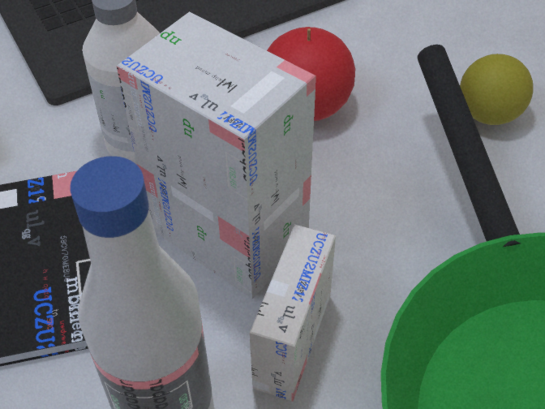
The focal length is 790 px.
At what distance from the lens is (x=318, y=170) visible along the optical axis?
0.63m

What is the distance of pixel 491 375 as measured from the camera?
1.684 ft

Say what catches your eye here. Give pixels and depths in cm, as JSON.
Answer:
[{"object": "box", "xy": [221, 146], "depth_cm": 44.9}, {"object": "ball", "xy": [497, 88], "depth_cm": 61.9}, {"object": "bottle", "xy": [136, 297], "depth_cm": 35.3}]

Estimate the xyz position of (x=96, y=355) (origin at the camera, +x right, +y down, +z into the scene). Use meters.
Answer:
(-0.087, 0.074, 0.385)

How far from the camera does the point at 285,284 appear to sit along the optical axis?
476 millimetres

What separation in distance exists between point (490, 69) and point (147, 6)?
0.33 m

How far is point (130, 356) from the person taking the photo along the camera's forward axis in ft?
1.22

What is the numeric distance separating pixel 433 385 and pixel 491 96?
9.38 inches

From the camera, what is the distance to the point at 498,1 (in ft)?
2.51

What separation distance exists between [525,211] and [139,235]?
1.203ft

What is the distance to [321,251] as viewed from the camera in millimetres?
491

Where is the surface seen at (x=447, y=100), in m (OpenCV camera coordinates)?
(0.128, -0.077, 0.587)

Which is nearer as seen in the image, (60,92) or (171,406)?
(171,406)

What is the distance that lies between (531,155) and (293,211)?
0.731ft

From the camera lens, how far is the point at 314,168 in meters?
0.63

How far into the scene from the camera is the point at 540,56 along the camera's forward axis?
0.71 meters
